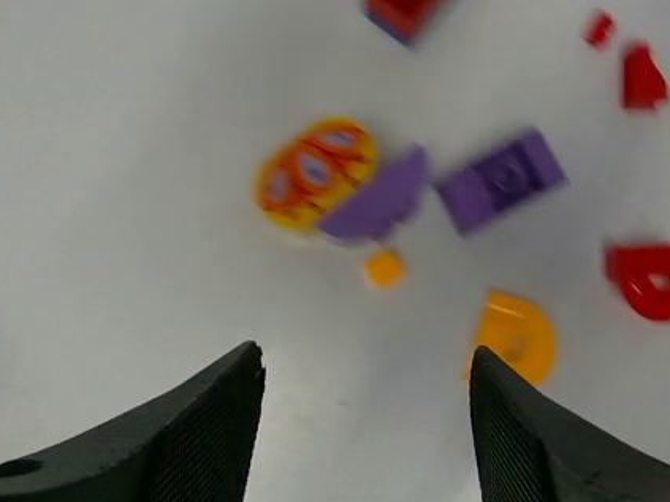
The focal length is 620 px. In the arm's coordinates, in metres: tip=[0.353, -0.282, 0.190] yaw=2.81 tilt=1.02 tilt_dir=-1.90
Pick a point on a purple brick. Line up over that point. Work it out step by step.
Purple brick: at (521, 168)
Spot straight below the gripper: (379, 363)
Offset right in the image ≈ 0.069 m
Offset up in the image ≈ 0.097 m
Image right, in the arm's axes = (cos(yaw), sin(yaw)) = (cos(2.81), sin(2.81)) = (-0.946, 0.326)
Image up, in the arm's axes = (-sin(yaw), cos(yaw)) = (-0.326, -0.946)
Move = offset right × image right + offset up × image up = 0.069 × (-0.946, 0.326) + 0.097 × (-0.326, -0.946) = (-0.097, -0.069) m
Goal = tip + move = (0.353, -0.282) + (-0.097, -0.069) = (0.256, -0.351) m
Length of the move = √((-0.097)² + (-0.069)²) = 0.119 m
Lined up before moving (within 0.02 m)? 0.119 ≥ 0.02, so no
